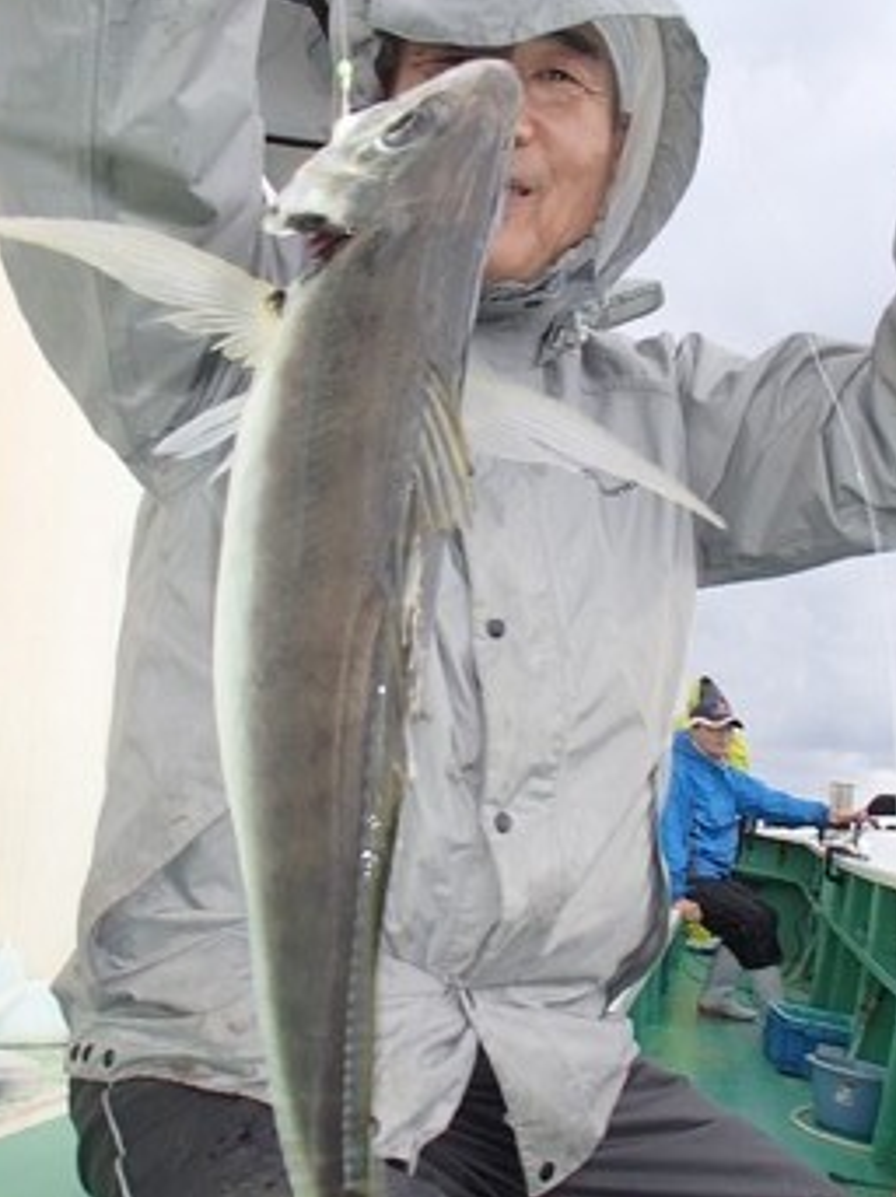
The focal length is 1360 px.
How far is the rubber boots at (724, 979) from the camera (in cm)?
540.0
